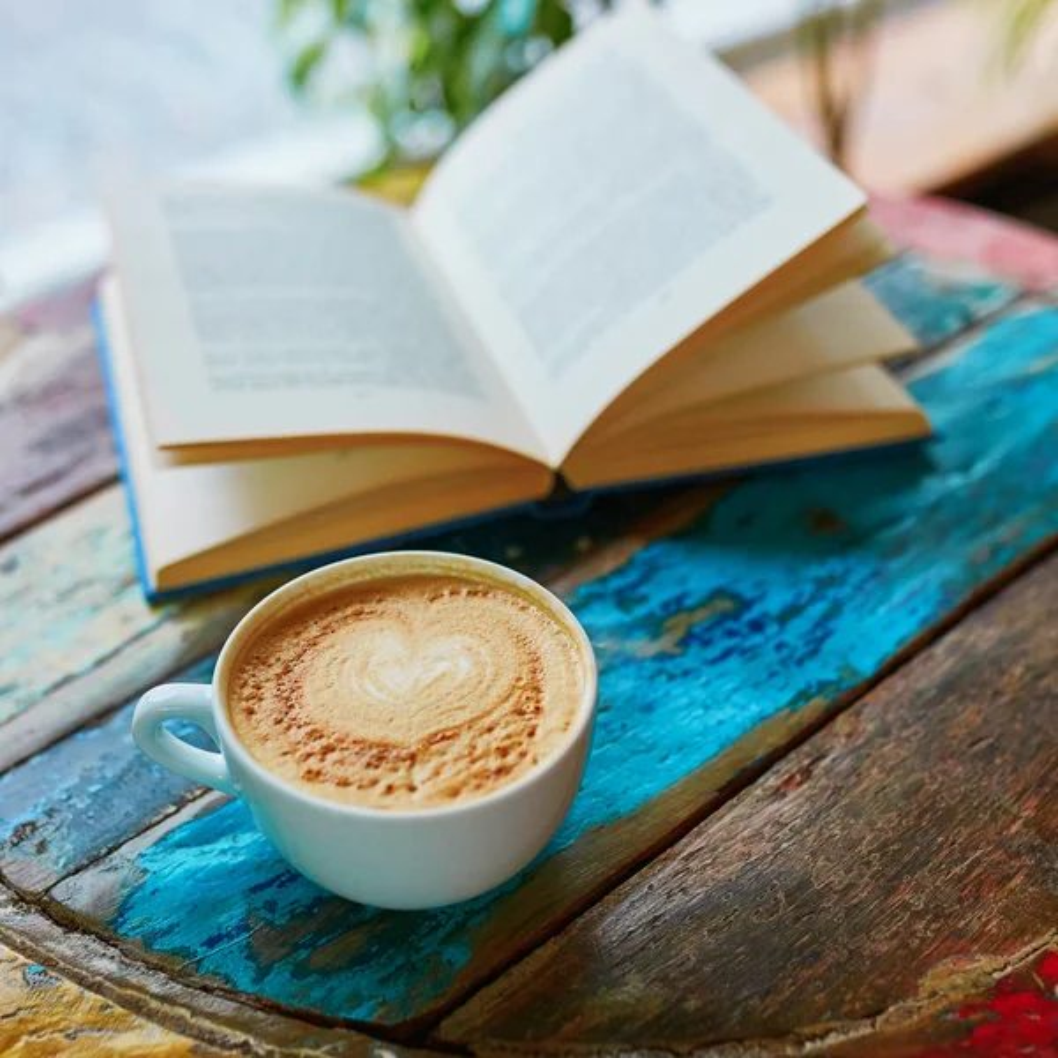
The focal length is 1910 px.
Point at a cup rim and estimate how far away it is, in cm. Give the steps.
Location: (424, 565)
Edges: (212, 695), (596, 663)
Apparent size = sqrt((596 - 212)^2 + (695 - 663)^2) = 385 px
Actual size ≈ 10.1 cm
Depth = focal length * actual size / apparent size = 1910 * 10.1 / 385 = 50.1 cm
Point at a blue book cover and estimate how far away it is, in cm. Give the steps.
Location: (402, 540)
Edges: (134, 505), (917, 441)
Apparent size = sqrt((917 - 134)^2 + (505 - 441)^2) = 786 px
Actual size ≈ 26.2 cm
Depth = focal length * actual size / apparent size = 1910 * 26.2 / 786 = 63.7 cm
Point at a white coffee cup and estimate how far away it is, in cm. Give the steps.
Location: (379, 834)
Edges: (133, 718), (566, 810)
Apparent size = sqrt((566 - 133)^2 + (810 - 718)^2) = 443 px
Actual size ≈ 10.9 cm
Depth = focal length * actual size / apparent size = 1910 * 10.9 / 443 = 47.0 cm
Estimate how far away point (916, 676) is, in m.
0.567
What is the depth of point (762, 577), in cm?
60.7
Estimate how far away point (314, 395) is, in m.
0.607
